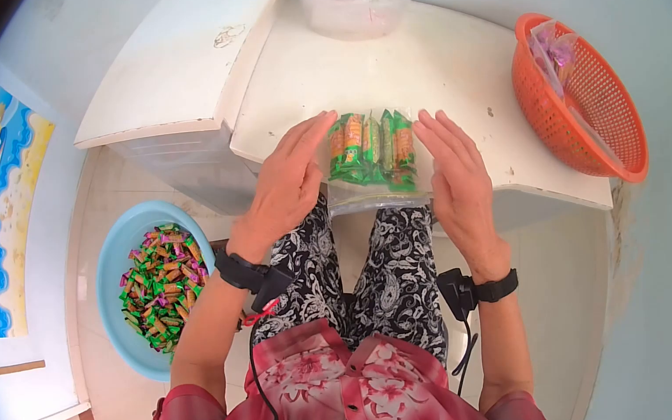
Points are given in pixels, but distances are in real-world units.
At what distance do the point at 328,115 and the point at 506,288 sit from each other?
29.2 cm

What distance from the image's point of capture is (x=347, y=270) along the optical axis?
0.999 m

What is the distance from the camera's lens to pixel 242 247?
0.991 ft

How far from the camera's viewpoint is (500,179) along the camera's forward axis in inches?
14.17

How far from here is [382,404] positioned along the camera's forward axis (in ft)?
0.849

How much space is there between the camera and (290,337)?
425 mm

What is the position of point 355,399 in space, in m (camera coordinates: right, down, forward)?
(0.018, 0.221, 0.260)

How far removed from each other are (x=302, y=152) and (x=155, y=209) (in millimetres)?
524

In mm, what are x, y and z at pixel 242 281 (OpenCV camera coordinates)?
(-112, 82, 300)

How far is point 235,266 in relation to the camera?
0.295 m

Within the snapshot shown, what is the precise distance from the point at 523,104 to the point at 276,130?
15.97 inches

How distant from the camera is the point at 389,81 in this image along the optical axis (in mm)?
403

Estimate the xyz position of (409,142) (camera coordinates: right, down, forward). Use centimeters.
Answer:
(9.2, -8.8, 33.0)

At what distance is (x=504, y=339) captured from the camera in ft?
0.868

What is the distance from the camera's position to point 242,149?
37.4 cm

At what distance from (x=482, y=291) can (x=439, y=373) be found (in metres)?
0.237
